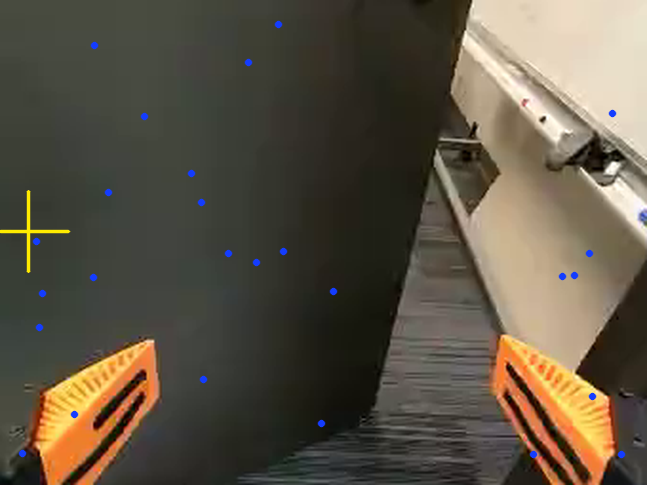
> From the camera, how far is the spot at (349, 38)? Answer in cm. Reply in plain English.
Close to 55.6 centimeters.
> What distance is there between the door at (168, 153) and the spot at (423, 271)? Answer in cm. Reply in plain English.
124.6 centimeters or so.
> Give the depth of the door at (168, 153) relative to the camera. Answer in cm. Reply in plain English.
About 53.0 centimeters from the camera.
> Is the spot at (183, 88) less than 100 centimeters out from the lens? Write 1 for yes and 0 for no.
1
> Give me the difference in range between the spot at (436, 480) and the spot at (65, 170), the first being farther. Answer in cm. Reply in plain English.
The spot at (436, 480) is farther by 55.5 centimeters.
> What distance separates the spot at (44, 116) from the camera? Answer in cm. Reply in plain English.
That's 45.0 centimeters.
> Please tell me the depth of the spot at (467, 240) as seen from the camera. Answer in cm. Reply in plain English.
Around 168.5 centimeters.
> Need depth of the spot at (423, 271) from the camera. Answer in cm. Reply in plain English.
About 163.4 centimeters.
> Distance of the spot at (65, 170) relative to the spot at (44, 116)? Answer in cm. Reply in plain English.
It comes to 6.0 centimeters.
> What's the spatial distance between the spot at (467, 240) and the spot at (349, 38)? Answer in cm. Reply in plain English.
They're about 125.7 centimeters apart.
